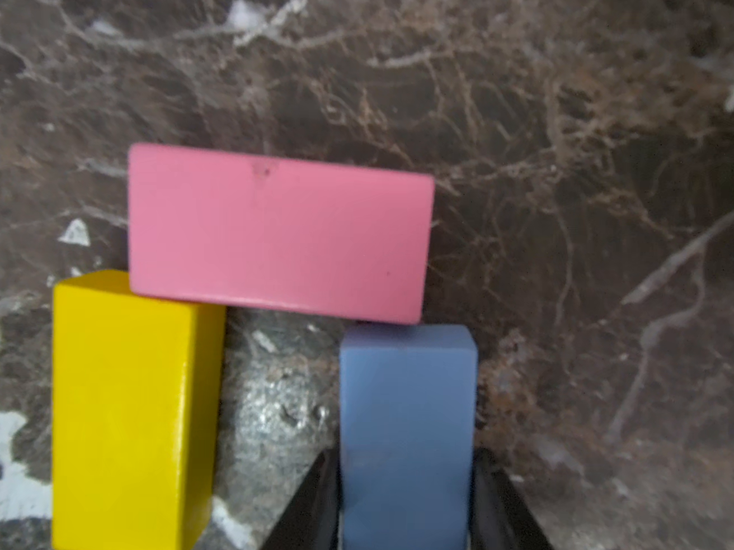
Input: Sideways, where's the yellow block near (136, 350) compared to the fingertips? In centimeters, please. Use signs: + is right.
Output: -5.7
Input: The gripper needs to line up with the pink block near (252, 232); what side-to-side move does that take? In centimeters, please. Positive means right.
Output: -3.1
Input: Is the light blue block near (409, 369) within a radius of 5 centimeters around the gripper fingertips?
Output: Yep.
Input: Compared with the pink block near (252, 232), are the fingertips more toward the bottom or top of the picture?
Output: Bottom.
